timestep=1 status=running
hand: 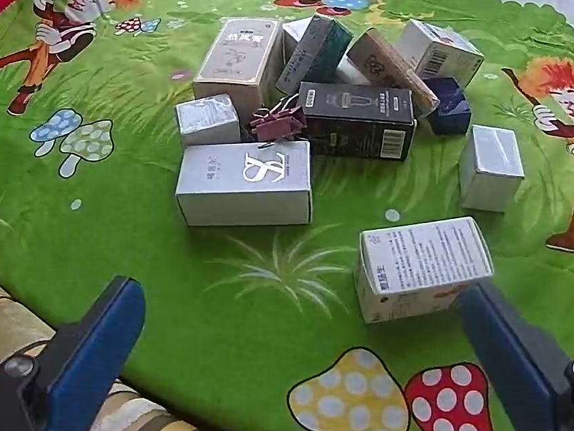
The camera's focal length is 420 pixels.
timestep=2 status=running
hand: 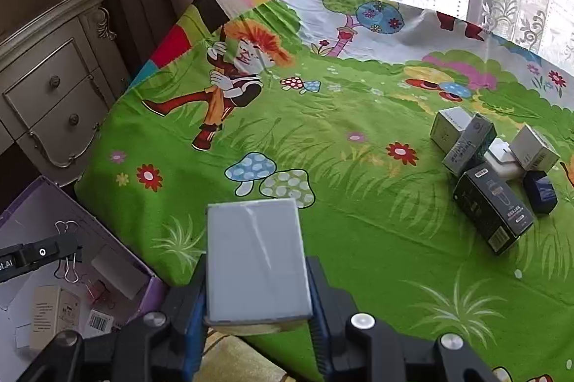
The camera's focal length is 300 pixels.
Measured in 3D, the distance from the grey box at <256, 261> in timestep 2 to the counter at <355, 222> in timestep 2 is 197 millimetres.
